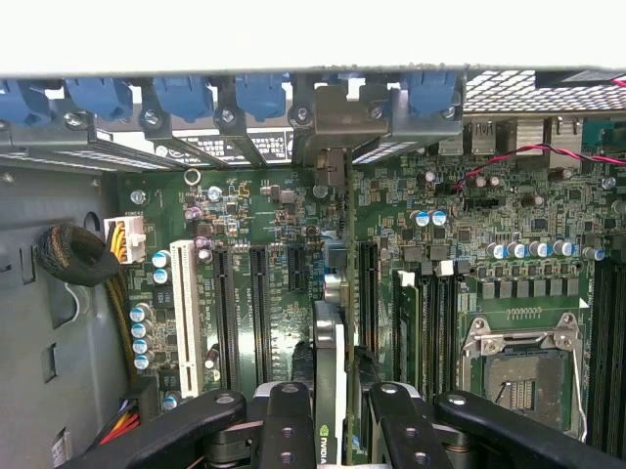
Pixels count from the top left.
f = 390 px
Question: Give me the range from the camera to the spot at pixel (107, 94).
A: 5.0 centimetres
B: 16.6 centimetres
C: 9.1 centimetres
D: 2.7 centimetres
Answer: C

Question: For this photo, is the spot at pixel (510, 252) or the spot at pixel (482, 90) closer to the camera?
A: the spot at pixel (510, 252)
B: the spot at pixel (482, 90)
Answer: B

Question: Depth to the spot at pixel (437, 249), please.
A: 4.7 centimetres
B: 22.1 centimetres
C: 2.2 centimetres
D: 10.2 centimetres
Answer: B

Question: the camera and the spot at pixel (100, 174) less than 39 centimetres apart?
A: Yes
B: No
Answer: A

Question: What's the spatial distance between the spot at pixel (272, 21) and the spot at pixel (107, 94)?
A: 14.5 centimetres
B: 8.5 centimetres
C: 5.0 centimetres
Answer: C

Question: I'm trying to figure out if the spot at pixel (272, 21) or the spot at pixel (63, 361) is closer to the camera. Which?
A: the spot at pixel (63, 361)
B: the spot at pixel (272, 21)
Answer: B

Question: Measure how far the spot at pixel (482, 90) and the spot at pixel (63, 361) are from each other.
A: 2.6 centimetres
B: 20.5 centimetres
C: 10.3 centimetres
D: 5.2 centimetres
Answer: B

